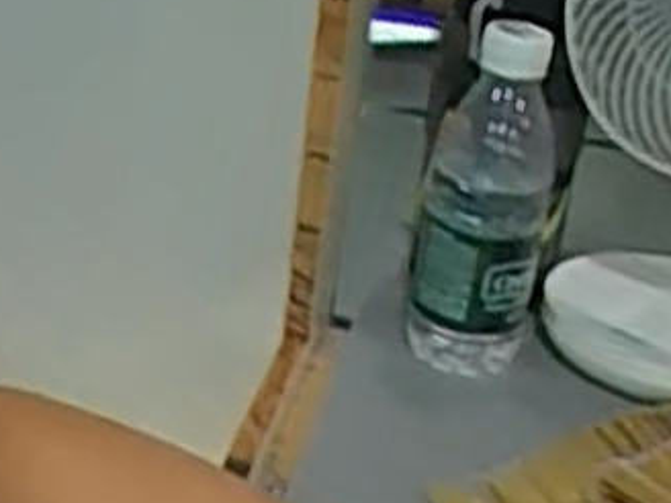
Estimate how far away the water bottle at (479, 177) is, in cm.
75.8
